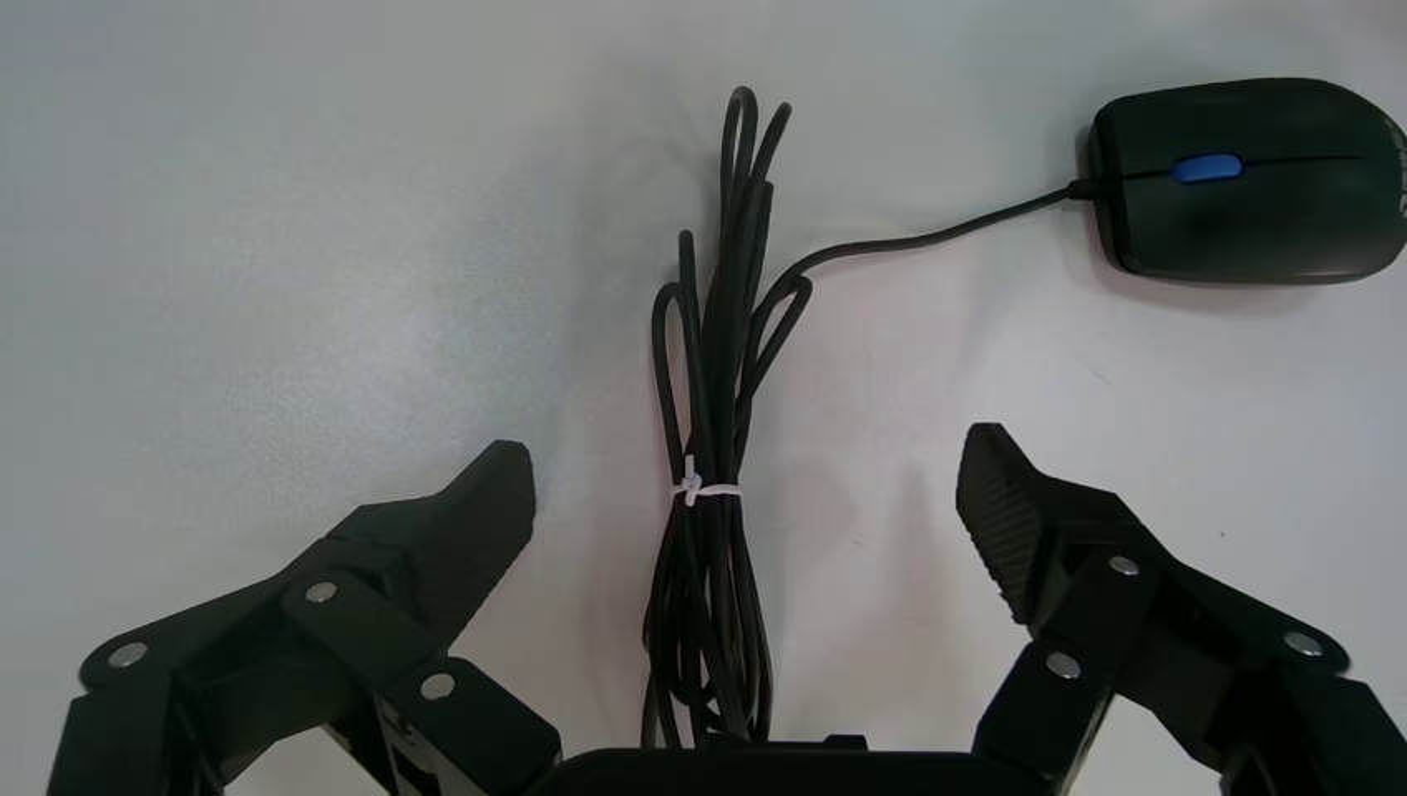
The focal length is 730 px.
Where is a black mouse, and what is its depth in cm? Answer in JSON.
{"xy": [1248, 169], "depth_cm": 19.8}
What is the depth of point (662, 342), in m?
0.18
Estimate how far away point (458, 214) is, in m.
0.17
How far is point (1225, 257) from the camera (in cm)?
19.9
